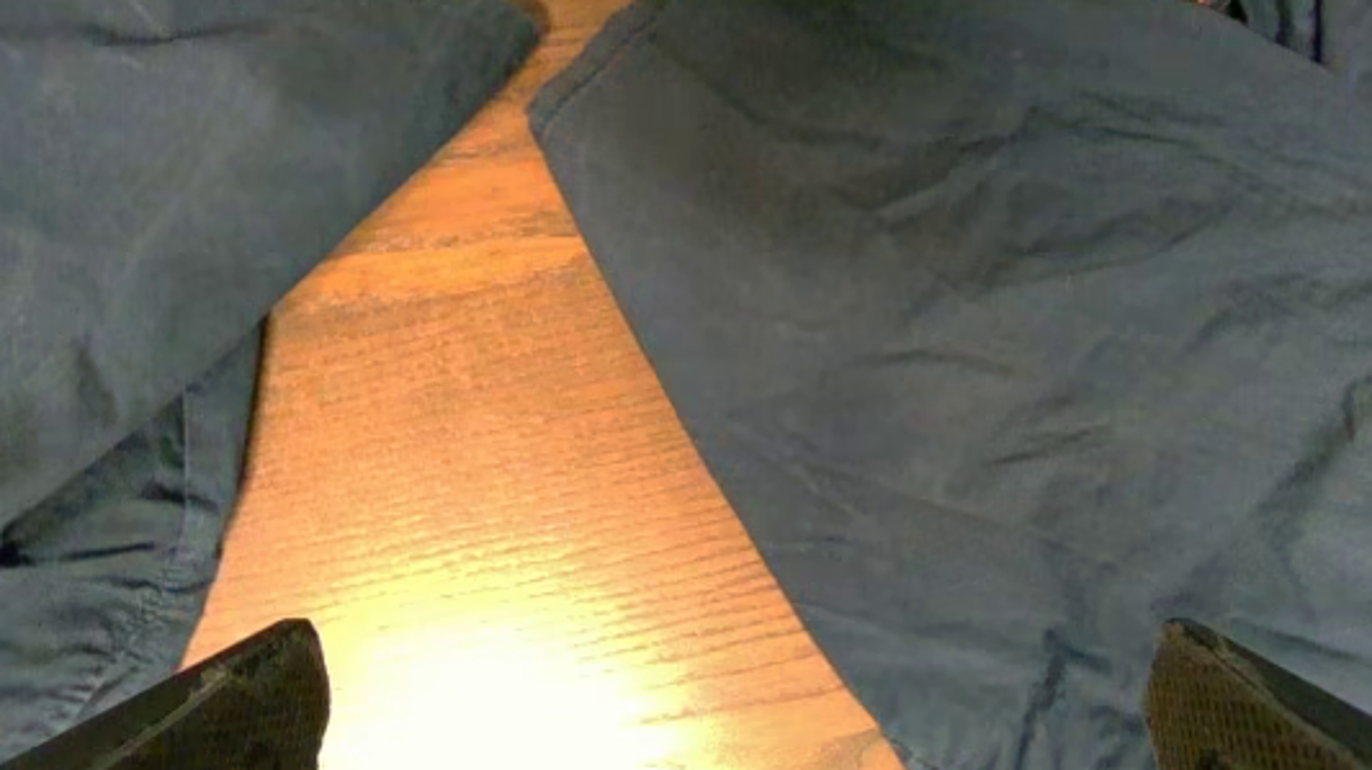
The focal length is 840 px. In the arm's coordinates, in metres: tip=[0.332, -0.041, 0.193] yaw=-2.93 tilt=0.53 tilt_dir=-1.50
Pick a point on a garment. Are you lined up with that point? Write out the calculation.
Garment: pixel (1079, 271)
Where the gripper would land: (685, 534)
Error right in the image ≈ 0.139 m
Error up in the image ≈ 0.096 m
Image right, in the arm's axes = (cos(yaw), sin(yaw)) = (cos(-2.93), sin(-2.93)) = (-0.978, -0.210)
Image up, in the arm's axes = (-sin(yaw), cos(yaw)) = (0.210, -0.978)
Move = error right × image right + error up × image up = 0.139 × (-0.978, -0.210) + 0.096 × (0.210, -0.978) = (-0.116, -0.123) m
Target = tip + move = (0.332, -0.041) + (-0.116, -0.123) = (0.216, -0.164) m
Distance to move = √((-0.116)² + (-0.123)²) = 0.169 m
Lined up (within 0.02 m)? 0.169 ≥ 0.02, so no
